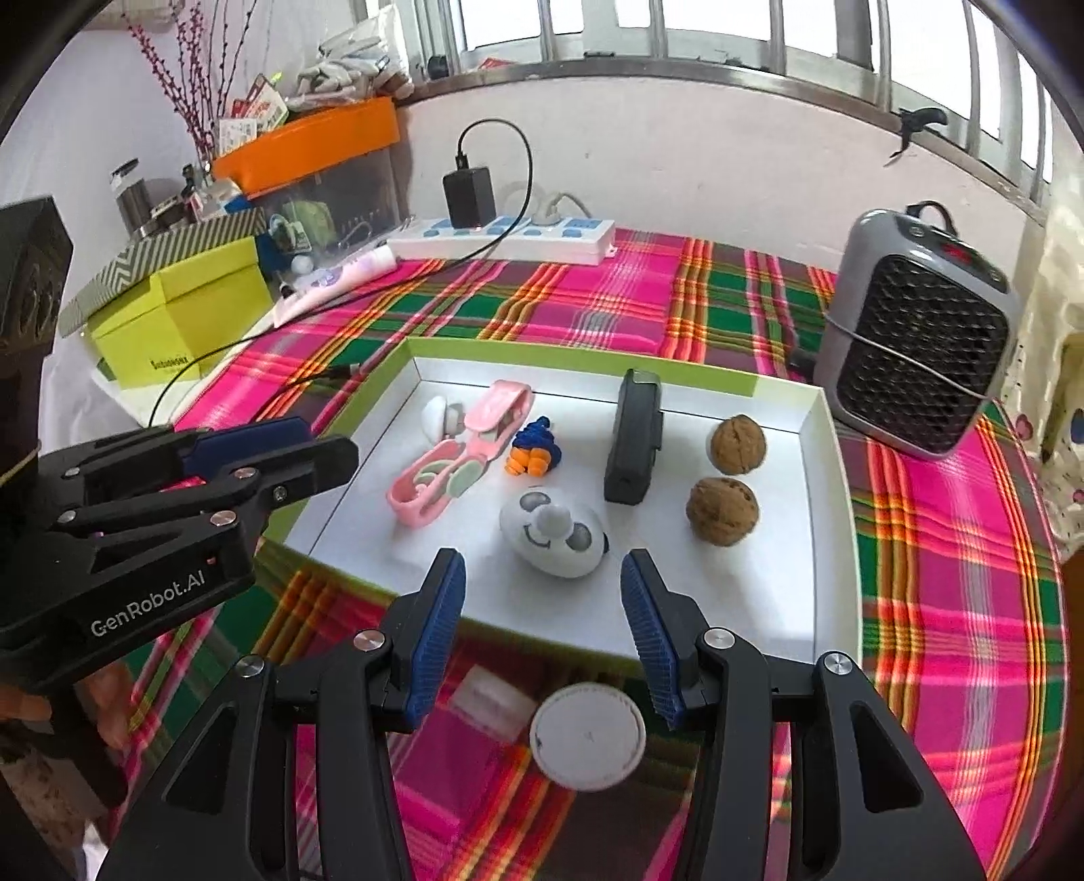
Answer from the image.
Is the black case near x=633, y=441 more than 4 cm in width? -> no
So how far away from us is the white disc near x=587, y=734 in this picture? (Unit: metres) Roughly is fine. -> 0.10 m
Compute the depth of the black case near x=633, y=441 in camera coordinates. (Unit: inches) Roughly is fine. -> 7 in
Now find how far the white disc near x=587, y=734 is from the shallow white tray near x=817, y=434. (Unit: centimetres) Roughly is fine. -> 17 cm
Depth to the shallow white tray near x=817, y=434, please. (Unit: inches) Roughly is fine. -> 7 in
